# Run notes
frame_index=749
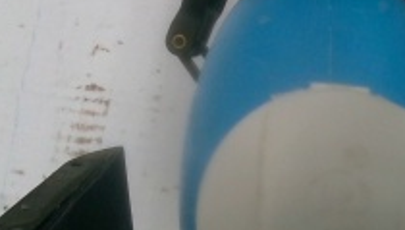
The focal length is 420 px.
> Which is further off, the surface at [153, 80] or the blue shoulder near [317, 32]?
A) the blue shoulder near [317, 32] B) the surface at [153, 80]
B)
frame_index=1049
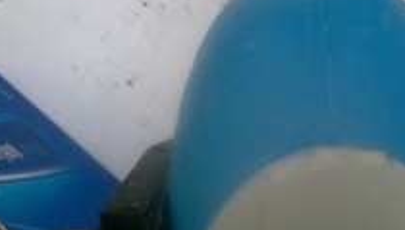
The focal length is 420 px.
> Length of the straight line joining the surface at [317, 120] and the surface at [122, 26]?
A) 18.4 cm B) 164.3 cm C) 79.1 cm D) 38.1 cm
D)
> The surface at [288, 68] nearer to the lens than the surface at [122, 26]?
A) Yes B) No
A)
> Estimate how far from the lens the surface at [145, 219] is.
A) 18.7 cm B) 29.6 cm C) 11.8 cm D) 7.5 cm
D)
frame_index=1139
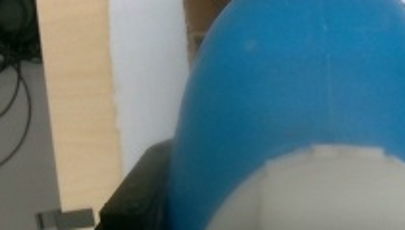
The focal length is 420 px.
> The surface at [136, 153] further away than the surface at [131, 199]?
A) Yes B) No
A)
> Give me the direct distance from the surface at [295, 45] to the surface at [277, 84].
0.9 cm.
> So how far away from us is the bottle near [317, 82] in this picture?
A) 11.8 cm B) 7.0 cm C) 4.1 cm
B)
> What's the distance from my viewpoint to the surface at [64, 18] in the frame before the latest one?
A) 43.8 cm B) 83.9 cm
A)
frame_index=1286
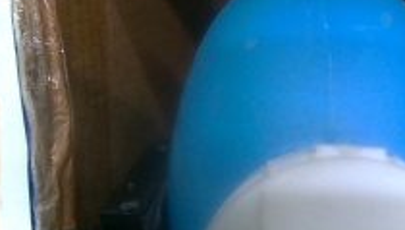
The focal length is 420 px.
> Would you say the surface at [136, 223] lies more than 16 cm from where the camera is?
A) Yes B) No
B)
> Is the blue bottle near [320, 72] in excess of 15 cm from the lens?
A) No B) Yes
A)
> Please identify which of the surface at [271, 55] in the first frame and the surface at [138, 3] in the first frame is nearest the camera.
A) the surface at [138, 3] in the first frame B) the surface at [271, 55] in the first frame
B)
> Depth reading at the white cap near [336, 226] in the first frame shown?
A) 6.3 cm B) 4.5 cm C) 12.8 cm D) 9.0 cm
B)
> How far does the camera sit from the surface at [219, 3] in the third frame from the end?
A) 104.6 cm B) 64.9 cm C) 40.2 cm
C)
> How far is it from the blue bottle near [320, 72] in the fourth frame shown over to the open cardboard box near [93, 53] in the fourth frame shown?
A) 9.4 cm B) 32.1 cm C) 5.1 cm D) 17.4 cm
C)
